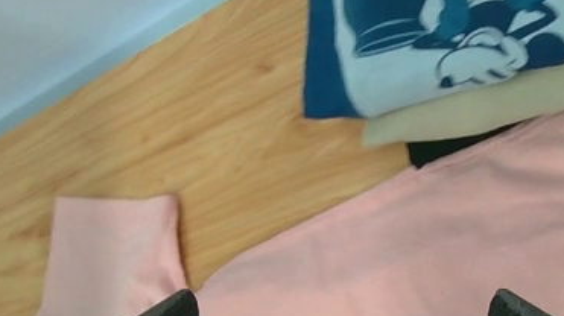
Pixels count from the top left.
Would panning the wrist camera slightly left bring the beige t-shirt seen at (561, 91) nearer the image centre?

no

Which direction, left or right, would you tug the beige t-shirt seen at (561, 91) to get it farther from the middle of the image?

right

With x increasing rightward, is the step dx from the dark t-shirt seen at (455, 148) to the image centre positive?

no

